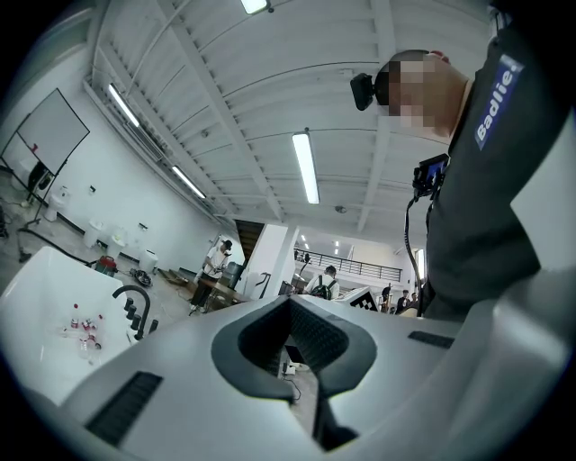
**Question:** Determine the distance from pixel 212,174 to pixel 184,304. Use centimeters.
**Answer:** 326.9cm.

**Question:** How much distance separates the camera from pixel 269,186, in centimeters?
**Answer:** 291.1cm.

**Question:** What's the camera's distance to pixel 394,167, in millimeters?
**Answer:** 1544mm.

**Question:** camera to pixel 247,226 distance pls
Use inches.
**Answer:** 183.6in.

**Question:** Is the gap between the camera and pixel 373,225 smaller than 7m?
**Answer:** Yes.

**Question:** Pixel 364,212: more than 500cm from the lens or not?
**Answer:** No.

